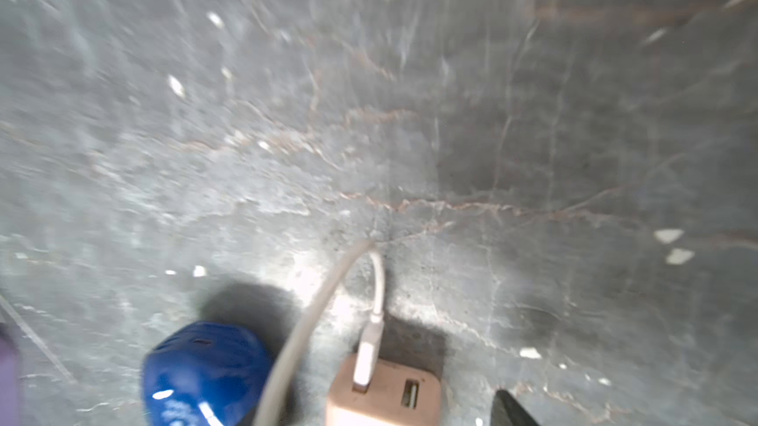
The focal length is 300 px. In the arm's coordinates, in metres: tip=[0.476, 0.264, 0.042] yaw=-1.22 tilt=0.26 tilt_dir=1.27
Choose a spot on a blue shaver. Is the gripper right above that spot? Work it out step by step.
Blue shaver: pixel (195, 381)
Going straight down, the gripper lands at: (407, 346)
Error right in the picture ≈ -0.073 m
Error up in the picture ≈ -0.004 m
Picture right, in the arm's axes = (cos(yaw), sin(yaw)) = (cos(-1.22), sin(-1.22)) = (0.344, -0.939)
Picture up, in the arm's axes = (-sin(yaw), cos(yaw)) = (0.939, 0.344)
Move = error right × picture right + error up × picture up = -0.073 × (0.344, -0.939) + (-0.004) × (0.939, 0.344) = (-0.029, 0.067) m
Goal = tip + move = (0.476, 0.264) + (-0.029, 0.067) = (0.447, 0.331) m
Distance to move = √((-0.029)² + 0.067²) = 0.073 m
Lined up (within 0.02 m)? 0.073 ≥ 0.02, so no
